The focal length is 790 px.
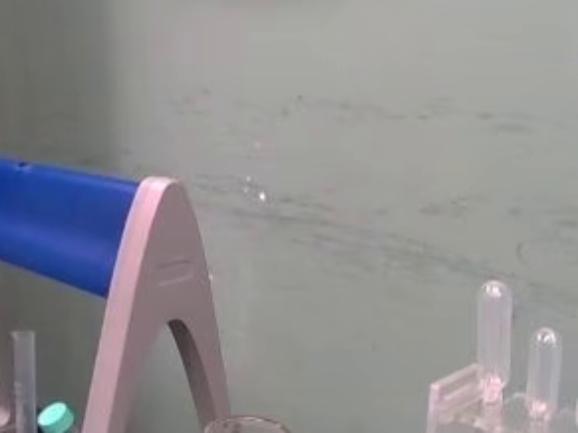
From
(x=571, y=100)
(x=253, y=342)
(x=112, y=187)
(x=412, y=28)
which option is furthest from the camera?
(x=253, y=342)

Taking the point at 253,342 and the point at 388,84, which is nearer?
the point at 388,84

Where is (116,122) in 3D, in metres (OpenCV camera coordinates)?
(-0.239, -0.130, 1.059)

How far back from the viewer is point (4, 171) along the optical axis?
0.53 m

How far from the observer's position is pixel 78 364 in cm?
120.6

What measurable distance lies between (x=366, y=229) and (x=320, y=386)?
0.19 m

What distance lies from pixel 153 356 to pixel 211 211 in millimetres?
228

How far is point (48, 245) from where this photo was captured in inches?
19.07

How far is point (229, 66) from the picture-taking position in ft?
2.98

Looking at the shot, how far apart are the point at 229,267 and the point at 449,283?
0.950ft

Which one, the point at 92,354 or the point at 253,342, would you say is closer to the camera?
the point at 253,342

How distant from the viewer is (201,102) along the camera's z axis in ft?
3.10

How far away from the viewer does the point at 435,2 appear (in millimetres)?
729

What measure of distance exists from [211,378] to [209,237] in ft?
1.61

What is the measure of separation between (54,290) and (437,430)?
0.95 meters

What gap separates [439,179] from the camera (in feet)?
2.46

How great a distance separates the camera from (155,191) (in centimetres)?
42.6

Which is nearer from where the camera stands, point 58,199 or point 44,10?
point 58,199

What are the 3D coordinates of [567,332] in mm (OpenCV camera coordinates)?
(230, 97, 688)

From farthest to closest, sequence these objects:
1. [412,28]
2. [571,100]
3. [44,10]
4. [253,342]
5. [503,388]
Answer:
[44,10] > [253,342] > [412,28] > [571,100] > [503,388]

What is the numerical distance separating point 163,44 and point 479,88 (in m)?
0.43

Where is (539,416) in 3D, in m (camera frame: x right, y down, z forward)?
(0.114, 0.092, 0.377)

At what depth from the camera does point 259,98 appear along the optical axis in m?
0.88
